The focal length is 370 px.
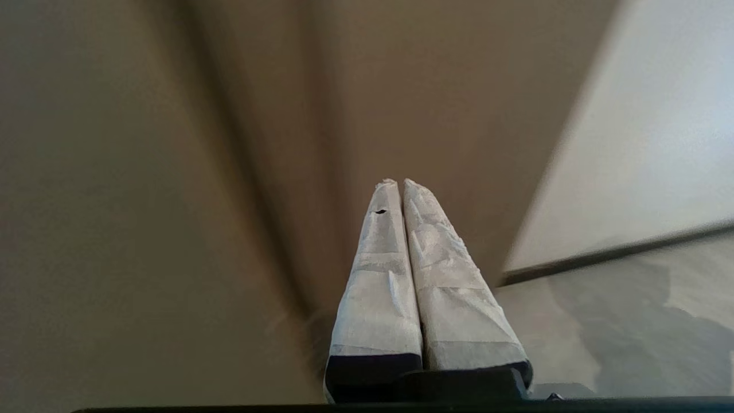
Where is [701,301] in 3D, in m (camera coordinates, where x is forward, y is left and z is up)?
(0.793, -0.709, -0.189)

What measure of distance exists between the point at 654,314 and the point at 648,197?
25.7 cm

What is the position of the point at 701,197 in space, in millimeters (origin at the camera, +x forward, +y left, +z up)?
(765, -683, 32)

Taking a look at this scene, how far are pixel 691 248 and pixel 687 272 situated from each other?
0.08m

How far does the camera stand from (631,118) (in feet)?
1.78

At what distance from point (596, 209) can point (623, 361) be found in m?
0.30

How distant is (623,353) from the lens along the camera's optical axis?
28.93 inches

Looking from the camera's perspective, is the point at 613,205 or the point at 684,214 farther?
the point at 684,214

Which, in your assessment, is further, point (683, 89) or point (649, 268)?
point (649, 268)

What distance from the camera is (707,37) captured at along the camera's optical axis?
0.46 m

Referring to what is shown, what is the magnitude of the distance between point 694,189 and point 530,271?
0.35 m

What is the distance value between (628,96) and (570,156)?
11.0 cm

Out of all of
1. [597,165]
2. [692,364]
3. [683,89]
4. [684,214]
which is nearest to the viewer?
[683,89]

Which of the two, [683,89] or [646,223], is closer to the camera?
[683,89]

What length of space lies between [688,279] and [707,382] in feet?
0.75

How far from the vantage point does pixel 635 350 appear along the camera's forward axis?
2.416 ft

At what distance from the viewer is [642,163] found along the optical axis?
636 millimetres

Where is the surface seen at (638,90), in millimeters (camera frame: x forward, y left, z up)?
(506, -368, 166)

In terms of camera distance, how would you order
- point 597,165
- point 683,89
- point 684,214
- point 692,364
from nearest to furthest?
point 683,89 → point 597,165 → point 692,364 → point 684,214

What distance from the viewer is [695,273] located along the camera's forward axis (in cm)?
83.5

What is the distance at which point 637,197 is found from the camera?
0.72m

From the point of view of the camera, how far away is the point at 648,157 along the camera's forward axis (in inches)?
24.60

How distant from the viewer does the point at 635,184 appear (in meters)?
0.68
